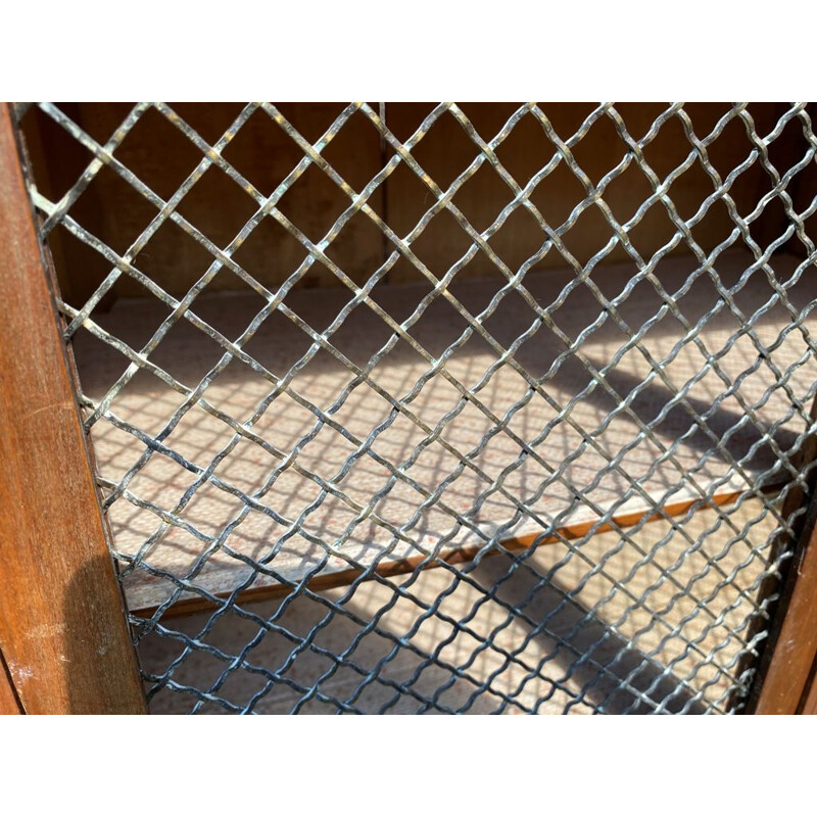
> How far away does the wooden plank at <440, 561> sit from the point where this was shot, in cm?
approx. 64.1 centimeters
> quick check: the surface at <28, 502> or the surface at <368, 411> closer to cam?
the surface at <28, 502>
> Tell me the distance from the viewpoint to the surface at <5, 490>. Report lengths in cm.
approx. 50.9 centimeters
